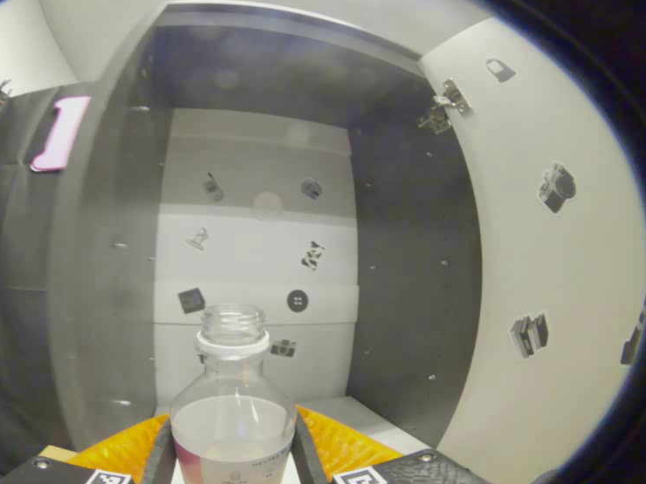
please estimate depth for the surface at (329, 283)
The camera is separated from the surface at (329, 283) by 49.5 centimetres.
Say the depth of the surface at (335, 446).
The surface at (335, 446) is at a depth of 8.9 centimetres.
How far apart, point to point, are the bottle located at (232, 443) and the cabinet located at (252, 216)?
Between the bottle located at (232, 443) and the cabinet located at (252, 216), the distance is 41.9 centimetres.
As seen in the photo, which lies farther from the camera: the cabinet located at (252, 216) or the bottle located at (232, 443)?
Depth comparison of the cabinet located at (252, 216) and the bottle located at (232, 443): the farther is the cabinet.
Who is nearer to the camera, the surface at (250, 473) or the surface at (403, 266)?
Between the surface at (403, 266) and the surface at (250, 473), the nearer to the camera turns out to be the surface at (250, 473).
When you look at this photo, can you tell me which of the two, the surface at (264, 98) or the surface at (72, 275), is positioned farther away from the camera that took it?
Ranking the surface at (264, 98) and the surface at (72, 275) by depth, the farther comes out as the surface at (264, 98).
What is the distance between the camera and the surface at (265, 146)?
The distance between the camera and the surface at (265, 146) comes out to 49.8 centimetres.
